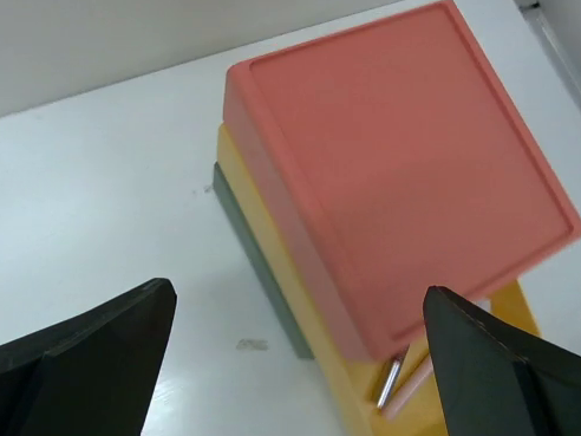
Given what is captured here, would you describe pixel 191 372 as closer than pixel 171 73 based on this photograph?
Yes

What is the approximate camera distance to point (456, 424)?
111 mm

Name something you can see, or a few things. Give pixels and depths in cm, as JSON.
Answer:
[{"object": "pink pencil", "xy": [409, 390], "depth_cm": 39.5}]

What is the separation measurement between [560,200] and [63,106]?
46.1 cm

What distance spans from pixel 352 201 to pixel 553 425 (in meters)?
0.219

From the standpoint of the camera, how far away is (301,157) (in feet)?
0.924

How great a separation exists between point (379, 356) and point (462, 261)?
81mm

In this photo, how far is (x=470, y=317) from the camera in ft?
0.348

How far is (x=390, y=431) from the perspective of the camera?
0.392m

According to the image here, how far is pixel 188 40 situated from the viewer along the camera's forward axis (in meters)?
0.491

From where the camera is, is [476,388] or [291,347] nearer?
[476,388]

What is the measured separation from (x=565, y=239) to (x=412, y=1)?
1.423 feet

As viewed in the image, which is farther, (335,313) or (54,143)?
(54,143)

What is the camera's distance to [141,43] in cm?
45.9

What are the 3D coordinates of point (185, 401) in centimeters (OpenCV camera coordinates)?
(-9.8, 17.2, 43.1)

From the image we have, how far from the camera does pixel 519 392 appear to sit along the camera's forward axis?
77 mm

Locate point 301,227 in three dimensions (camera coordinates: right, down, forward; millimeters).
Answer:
(7, 6, 285)

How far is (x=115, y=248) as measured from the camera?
1.495 ft
